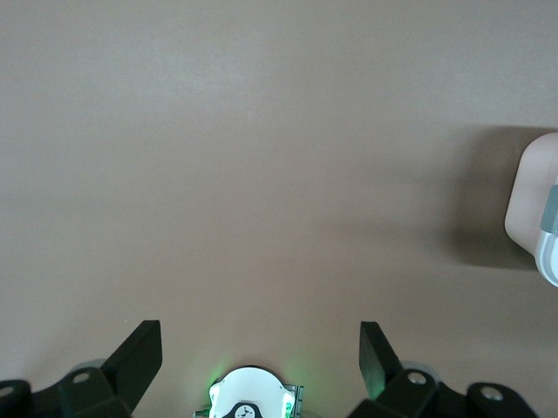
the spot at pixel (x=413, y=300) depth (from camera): 0.66 meters
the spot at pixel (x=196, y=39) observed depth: 0.56 meters
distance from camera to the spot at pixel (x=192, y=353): 0.73 meters
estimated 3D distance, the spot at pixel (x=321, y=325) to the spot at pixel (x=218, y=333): 0.22 meters
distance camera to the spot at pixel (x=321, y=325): 0.69 meters
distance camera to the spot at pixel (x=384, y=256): 0.64 meters
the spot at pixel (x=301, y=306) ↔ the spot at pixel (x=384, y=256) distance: 0.19 meters
